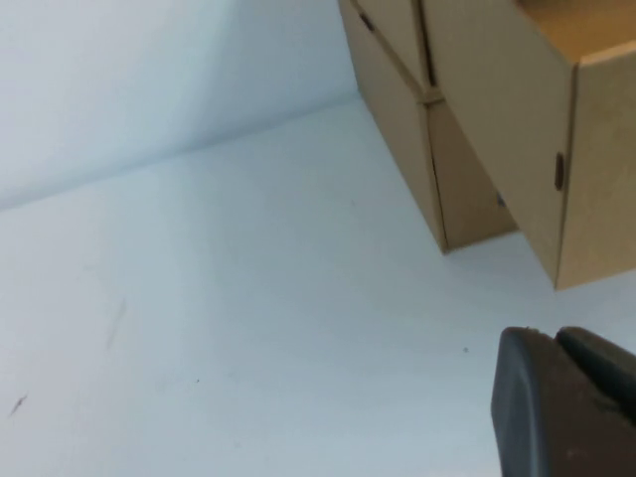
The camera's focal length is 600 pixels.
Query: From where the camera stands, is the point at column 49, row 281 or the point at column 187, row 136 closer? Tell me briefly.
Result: The point at column 49, row 281 is closer.
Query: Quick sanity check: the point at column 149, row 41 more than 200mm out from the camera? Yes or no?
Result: Yes.
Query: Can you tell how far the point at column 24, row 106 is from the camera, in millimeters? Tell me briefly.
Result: Looks like 540mm.
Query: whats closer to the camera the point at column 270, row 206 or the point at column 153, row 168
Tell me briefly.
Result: Pretty sure it's the point at column 270, row 206.
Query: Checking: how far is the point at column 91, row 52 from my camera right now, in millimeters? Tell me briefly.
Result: Somewhere near 519mm.
